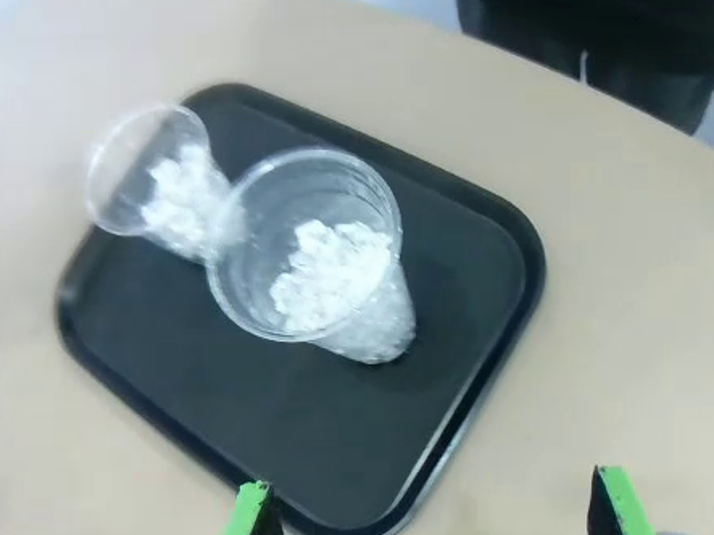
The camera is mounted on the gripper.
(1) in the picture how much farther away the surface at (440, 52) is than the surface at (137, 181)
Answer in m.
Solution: 0.088 meters
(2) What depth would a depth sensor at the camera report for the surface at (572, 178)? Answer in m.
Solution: 0.381 meters
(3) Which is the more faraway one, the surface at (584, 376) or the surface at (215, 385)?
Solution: The surface at (215, 385)
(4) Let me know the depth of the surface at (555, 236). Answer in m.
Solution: 0.371 meters
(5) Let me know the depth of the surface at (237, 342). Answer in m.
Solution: 0.409 meters
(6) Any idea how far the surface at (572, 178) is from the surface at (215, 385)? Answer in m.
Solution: 0.289 meters
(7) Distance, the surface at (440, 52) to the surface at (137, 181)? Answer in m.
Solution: 0.251 meters
